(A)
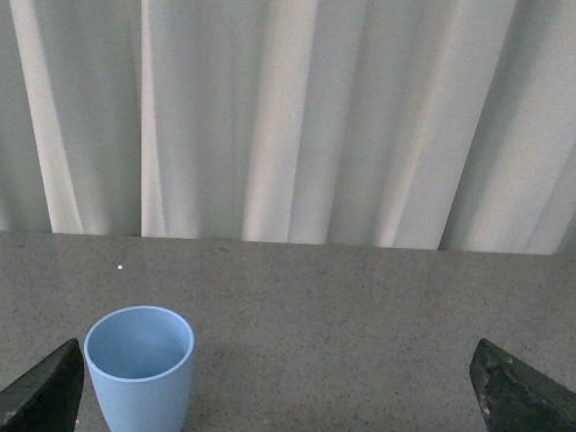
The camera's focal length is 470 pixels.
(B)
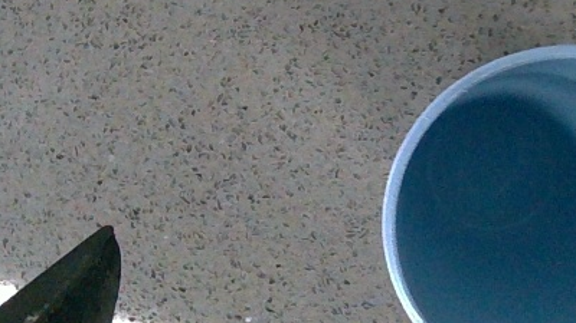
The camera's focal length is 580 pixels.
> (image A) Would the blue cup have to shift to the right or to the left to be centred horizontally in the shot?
right
